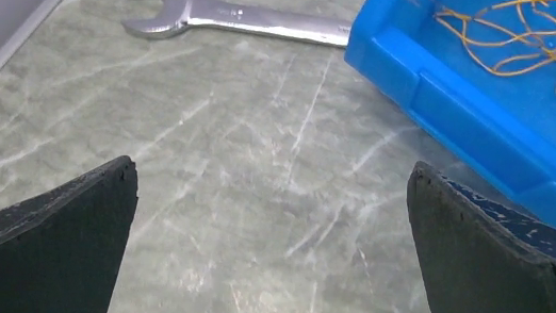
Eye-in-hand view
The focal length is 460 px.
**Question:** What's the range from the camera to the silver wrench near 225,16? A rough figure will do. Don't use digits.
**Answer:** Three hundred millimetres.

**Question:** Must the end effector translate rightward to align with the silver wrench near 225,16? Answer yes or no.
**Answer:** No.

